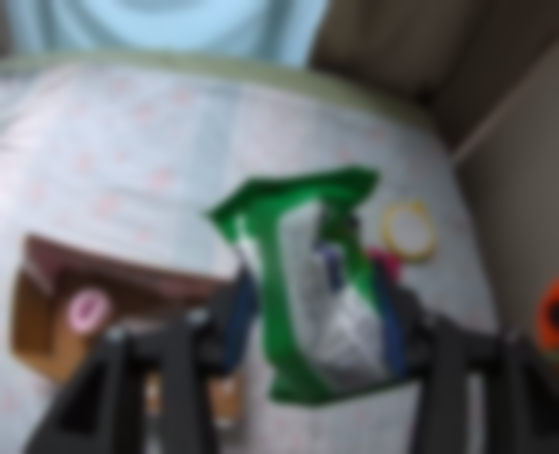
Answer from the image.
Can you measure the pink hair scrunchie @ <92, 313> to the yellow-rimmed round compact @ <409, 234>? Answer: 21.1 in.
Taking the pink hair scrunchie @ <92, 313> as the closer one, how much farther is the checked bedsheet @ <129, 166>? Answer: 5.7 in.
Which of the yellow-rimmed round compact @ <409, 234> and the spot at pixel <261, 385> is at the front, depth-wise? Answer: The spot at pixel <261, 385>.
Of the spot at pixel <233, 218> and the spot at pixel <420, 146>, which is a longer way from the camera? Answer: The spot at pixel <420, 146>.
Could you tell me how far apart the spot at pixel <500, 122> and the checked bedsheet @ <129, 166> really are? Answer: 36.8 in.
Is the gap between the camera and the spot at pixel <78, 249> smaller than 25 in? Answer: Yes.
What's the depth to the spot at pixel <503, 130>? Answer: 23.4 in.
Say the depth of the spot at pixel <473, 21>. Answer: 17.1 in.
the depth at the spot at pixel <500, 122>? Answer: 23.7 in.
